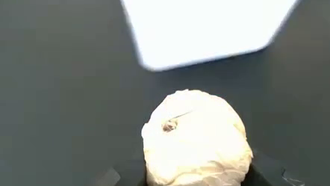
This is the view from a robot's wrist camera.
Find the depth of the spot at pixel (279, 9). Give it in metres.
The spot at pixel (279, 9) appears at a camera distance of 0.299 meters.
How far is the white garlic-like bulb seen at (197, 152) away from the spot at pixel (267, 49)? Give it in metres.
The white garlic-like bulb seen at (197, 152) and the spot at pixel (267, 49) are 0.290 meters apart.
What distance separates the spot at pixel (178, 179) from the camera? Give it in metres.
Measured from the camera, the spot at pixel (178, 179) is 0.074 meters away.
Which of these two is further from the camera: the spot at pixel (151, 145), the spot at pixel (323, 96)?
Of the spot at pixel (151, 145) and the spot at pixel (323, 96), the one with the larger depth is the spot at pixel (323, 96).
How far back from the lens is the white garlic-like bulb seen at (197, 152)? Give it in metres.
The white garlic-like bulb seen at (197, 152) lies at roughly 0.077 meters from the camera.
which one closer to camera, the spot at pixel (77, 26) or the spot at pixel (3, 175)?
Out of the spot at pixel (77, 26) and the spot at pixel (3, 175), closest to the camera is the spot at pixel (3, 175).
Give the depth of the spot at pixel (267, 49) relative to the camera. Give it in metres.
Measured from the camera, the spot at pixel (267, 49) is 0.326 meters away.
